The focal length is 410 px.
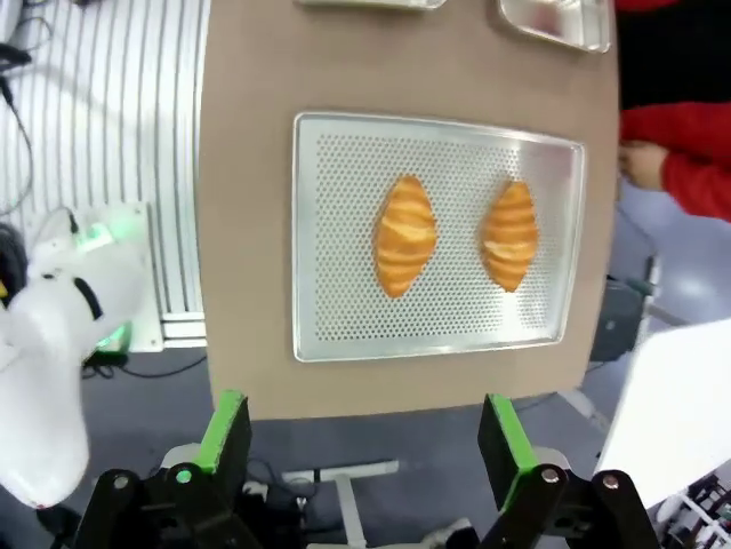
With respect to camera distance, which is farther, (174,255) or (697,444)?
(697,444)

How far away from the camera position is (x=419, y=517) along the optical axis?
1.856m

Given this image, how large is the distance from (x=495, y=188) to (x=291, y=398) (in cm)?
39.3

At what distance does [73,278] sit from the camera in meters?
0.406

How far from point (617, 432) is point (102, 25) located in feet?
4.029

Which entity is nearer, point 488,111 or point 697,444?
point 488,111

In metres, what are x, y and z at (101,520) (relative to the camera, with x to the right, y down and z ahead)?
(-0.058, 0.052, 0.066)

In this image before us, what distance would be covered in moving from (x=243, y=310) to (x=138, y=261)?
0.694ft

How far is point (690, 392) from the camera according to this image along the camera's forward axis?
0.765 meters

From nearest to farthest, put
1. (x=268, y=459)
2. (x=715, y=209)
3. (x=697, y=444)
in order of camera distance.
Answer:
(x=715, y=209)
(x=697, y=444)
(x=268, y=459)

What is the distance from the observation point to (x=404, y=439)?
1.688 metres

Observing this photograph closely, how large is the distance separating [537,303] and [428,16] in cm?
42.9

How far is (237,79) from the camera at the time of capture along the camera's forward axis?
423 millimetres

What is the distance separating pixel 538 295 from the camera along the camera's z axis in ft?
1.897

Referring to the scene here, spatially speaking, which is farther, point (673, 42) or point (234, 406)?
point (673, 42)

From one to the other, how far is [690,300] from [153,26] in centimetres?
266.1

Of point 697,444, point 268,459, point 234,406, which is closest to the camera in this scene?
point 234,406

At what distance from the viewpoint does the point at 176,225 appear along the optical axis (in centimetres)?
58.3

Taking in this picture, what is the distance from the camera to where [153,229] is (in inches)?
22.73

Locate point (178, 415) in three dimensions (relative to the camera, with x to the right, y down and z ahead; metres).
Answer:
(-0.752, 0.529, 1.481)

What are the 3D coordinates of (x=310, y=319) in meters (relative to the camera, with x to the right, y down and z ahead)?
(-0.071, 0.046, 0.516)

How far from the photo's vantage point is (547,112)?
1.662 feet

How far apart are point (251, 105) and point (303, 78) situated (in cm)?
6.8
